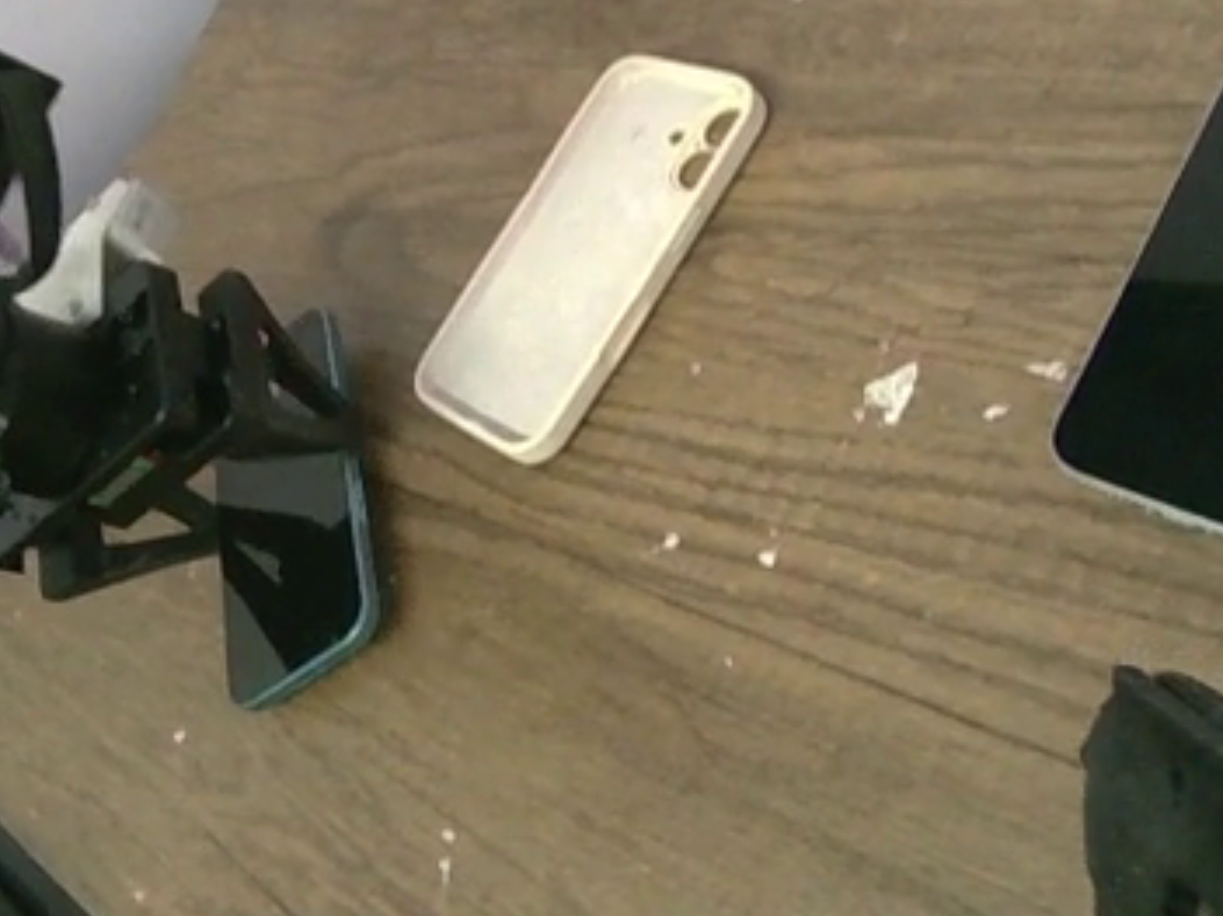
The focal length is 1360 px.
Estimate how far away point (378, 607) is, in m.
0.455
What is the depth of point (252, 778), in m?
0.467
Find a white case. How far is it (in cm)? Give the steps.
Position in the image: (583, 262)
Endpoints: (474, 433), (703, 66)
Size in pixels = √((703 - 474)² + (433 - 66)²) = 433 px
Physical size ≈ 15.3 cm
Distance = focal length × physical size / size in pixels = 1360 × 15.3 / 433 = 48.1 cm
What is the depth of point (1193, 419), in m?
0.317
